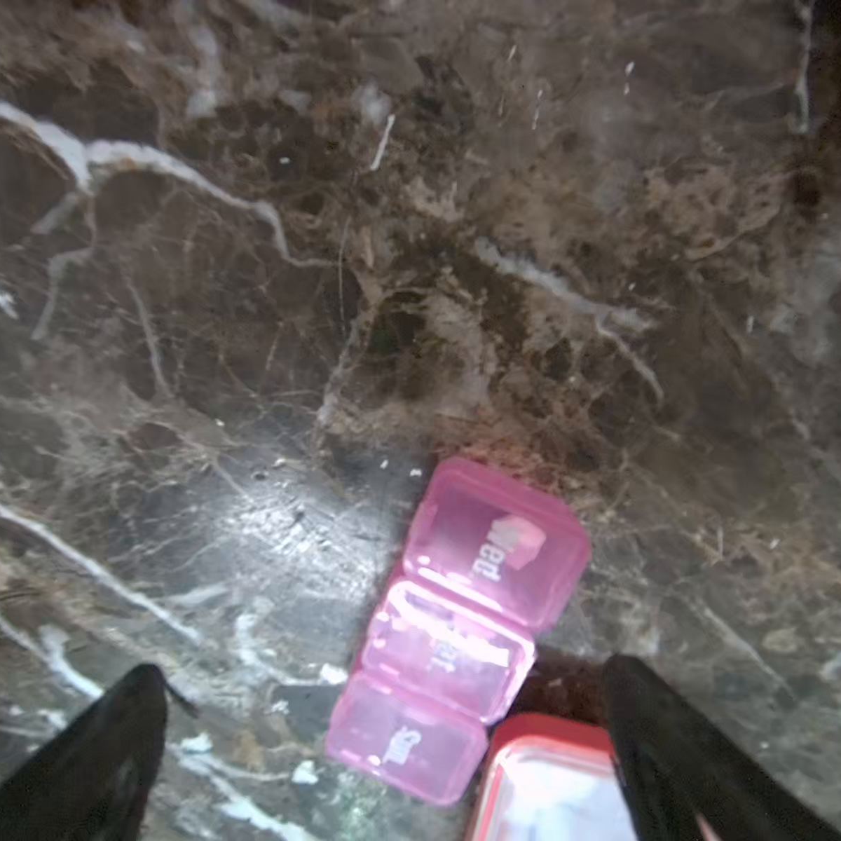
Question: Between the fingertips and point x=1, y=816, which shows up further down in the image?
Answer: point x=1, y=816

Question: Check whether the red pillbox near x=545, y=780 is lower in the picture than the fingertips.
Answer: yes

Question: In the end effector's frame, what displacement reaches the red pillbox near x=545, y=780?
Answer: right by 0.044 m / down by 0.056 m / forward by 0.013 m

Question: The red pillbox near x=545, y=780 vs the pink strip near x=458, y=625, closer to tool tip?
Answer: the pink strip

